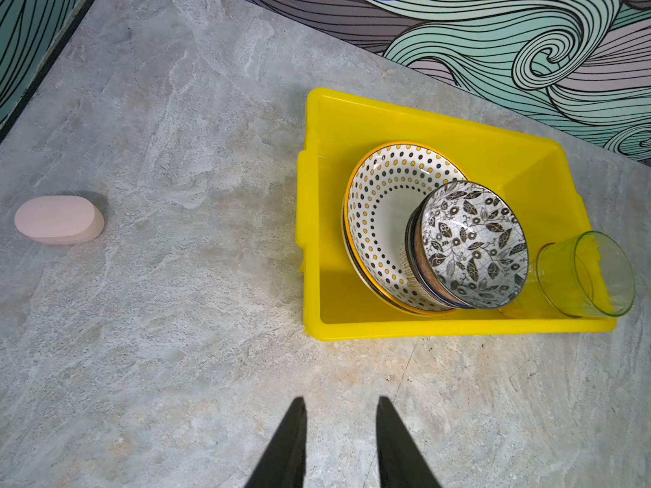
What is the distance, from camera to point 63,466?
0.235m

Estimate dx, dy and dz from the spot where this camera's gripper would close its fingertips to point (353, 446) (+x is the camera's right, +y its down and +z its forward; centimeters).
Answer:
(2.5, 14.8, 19.2)

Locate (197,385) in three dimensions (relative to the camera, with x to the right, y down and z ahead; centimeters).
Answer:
(-12.4, 12.9, 27.3)

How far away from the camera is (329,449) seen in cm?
28.0

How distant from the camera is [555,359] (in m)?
0.374

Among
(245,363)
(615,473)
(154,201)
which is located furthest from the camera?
(615,473)

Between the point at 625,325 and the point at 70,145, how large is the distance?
819 mm

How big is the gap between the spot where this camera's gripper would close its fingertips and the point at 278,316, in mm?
226

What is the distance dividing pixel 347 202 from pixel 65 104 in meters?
0.336

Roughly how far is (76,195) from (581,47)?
761 mm

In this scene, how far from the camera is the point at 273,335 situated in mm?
303

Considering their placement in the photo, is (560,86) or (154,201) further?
(560,86)

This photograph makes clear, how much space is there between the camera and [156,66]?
1.231 feet

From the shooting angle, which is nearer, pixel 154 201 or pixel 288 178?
pixel 154 201

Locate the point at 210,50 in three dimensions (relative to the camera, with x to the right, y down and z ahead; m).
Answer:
(-0.160, -0.254, 0.403)

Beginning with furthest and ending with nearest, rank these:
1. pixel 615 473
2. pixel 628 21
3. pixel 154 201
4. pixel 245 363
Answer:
pixel 628 21 → pixel 615 473 → pixel 154 201 → pixel 245 363

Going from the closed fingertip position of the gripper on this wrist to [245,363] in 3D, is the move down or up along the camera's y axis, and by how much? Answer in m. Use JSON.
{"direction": "down", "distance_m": 0.063}

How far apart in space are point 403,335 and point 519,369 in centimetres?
24.8

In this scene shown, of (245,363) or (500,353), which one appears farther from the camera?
(500,353)

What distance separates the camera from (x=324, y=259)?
336mm

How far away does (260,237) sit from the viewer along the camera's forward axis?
33.4 cm

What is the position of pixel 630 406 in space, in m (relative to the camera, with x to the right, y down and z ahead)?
(0.459, 0.228, 0.379)

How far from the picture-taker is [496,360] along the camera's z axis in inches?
13.92

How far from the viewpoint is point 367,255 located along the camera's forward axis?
0.315 metres

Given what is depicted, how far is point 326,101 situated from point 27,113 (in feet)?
1.063

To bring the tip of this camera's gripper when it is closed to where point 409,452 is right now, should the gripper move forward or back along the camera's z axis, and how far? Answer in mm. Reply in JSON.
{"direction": "back", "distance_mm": 28}

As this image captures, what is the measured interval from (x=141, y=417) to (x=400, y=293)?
0.273 meters
